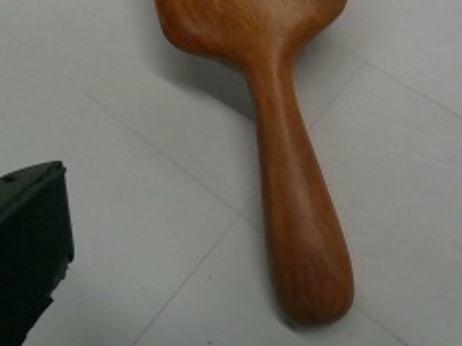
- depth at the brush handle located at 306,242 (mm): 156
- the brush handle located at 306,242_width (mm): 24
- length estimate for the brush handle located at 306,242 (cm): 10
